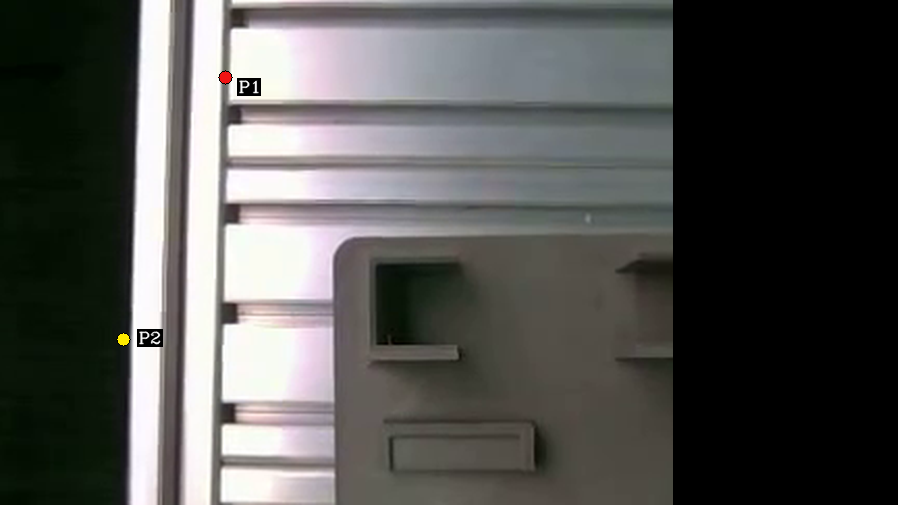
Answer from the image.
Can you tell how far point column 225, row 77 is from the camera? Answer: 34.4 cm
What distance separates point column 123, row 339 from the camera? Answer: 121.2 cm
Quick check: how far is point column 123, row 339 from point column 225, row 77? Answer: 92.7 cm
